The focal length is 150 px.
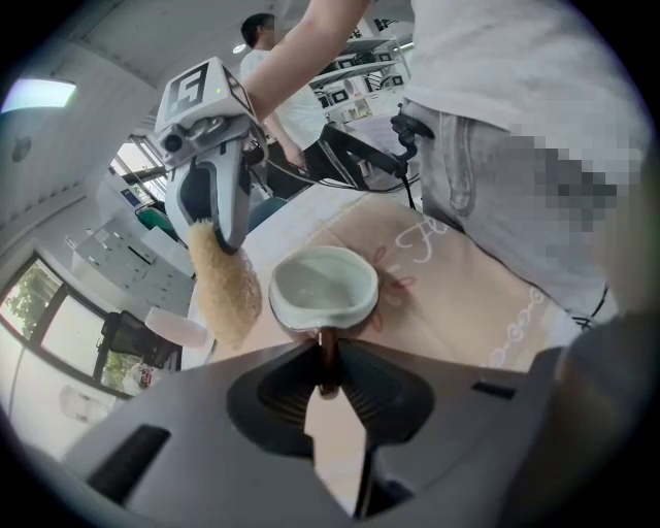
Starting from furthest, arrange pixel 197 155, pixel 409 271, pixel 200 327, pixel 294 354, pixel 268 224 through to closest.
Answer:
1. pixel 268 224
2. pixel 200 327
3. pixel 409 271
4. pixel 197 155
5. pixel 294 354

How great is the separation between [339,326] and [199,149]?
20.1 cm

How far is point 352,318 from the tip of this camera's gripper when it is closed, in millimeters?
17

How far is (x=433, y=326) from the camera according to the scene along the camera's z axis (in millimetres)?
130

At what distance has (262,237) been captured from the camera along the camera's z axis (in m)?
0.406

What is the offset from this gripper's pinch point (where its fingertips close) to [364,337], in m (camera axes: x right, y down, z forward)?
(0.032, 0.026, 0.045)

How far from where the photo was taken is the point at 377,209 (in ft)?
0.879

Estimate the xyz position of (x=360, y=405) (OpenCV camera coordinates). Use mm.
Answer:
(20, 86, 73)

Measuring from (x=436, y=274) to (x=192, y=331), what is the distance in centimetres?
43.6

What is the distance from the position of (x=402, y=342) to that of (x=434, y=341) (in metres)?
0.031

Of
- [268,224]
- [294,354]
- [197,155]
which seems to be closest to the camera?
[294,354]

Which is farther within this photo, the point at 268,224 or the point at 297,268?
the point at 268,224

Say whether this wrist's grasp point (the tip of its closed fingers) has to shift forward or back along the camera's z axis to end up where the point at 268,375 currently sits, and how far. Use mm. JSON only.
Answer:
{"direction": "back", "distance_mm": 54}

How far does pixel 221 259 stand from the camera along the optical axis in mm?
101

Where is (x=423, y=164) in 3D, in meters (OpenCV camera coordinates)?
(0.136, -0.140, 0.177)

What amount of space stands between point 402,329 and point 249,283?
0.504ft

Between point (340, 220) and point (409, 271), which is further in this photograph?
point (340, 220)

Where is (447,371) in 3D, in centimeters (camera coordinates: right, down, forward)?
(4.8, 4.4, 4.6)

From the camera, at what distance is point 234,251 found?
0.117m

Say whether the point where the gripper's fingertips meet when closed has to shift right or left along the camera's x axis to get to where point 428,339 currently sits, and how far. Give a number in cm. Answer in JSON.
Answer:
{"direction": "right", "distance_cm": 9.0}

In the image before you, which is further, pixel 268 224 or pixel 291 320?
pixel 268 224

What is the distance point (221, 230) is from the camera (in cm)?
10.7

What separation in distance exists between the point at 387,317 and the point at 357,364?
9.3 centimetres

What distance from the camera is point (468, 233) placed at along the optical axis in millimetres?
154

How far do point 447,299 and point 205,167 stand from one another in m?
0.269

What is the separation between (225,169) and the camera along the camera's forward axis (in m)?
0.107

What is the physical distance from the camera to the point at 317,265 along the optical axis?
142 millimetres
